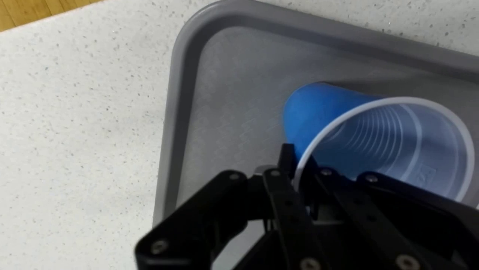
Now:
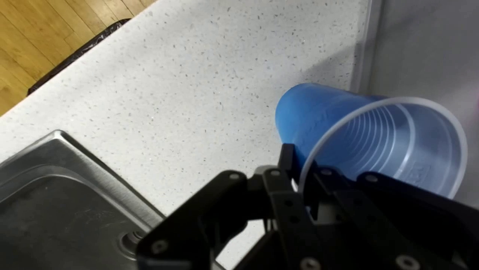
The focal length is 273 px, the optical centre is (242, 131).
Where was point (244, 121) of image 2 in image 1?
[59, 173]
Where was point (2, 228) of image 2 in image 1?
out of view
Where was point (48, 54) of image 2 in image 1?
hidden
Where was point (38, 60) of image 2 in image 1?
hidden
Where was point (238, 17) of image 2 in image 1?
[55, 78]
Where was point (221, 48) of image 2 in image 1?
[38, 100]
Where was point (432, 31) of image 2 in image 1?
[237, 151]
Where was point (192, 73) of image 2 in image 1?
[9, 113]
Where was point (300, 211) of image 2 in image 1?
on the gripper
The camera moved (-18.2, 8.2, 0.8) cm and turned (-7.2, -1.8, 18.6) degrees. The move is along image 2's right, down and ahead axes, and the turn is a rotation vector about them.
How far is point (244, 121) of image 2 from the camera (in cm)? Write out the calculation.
Same point in image 1: (59, 173)
Lens distortion: small
Corrected for the turn = (59, 173) rotated by (7.2, 1.8, -18.6) degrees = (92, 191)
Parallax in x = 92 - 244 = -152 px
Pixels from centre = 92 - 242 = -150 px
Depth = (focal length × move right - pixels from centre × move ahead) / parallax = (273 × (-18.2) - (-150) × 0.8) / (-152) = (-4968.6 - (-120)) / (-152) = -4848.6 / (-152) = 31.9 cm
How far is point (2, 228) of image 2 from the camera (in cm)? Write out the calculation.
Same point in image 1: out of view, so can't triangulate
Depth by eye ≈ 57.5 cm
